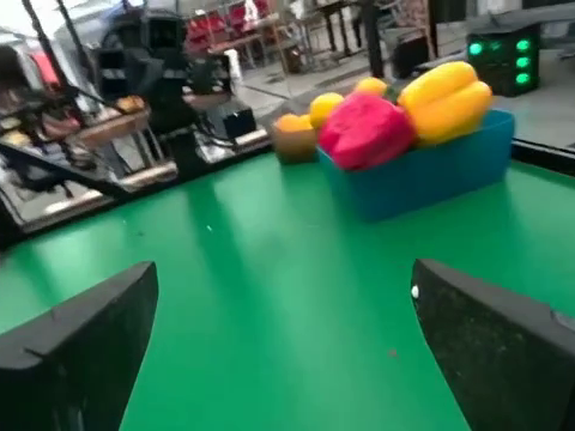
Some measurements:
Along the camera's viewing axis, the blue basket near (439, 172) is 0.417m out.
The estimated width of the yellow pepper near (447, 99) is 0.081m.
